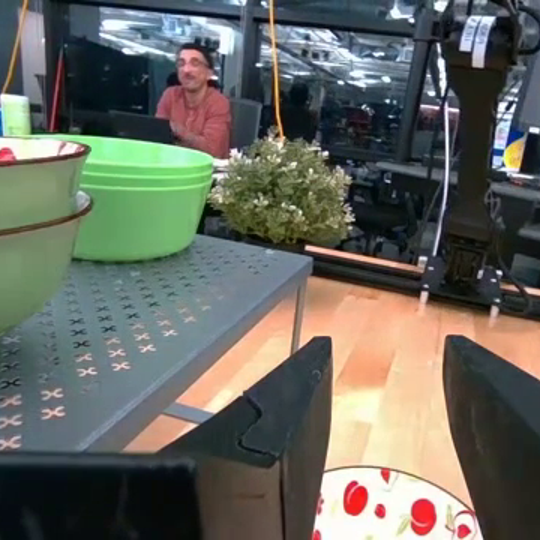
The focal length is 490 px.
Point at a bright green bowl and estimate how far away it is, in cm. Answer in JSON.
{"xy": [140, 225], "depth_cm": 28.4}
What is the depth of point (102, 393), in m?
0.17
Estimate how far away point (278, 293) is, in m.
0.28
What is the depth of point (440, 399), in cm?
47.1
